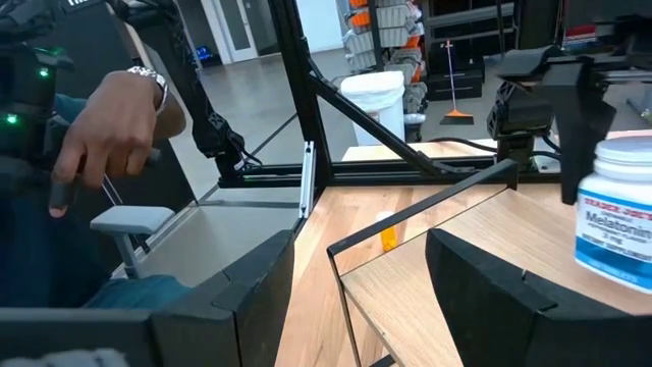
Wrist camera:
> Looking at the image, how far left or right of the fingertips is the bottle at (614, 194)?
right 15.1 cm
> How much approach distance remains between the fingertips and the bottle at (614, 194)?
7.4 cm
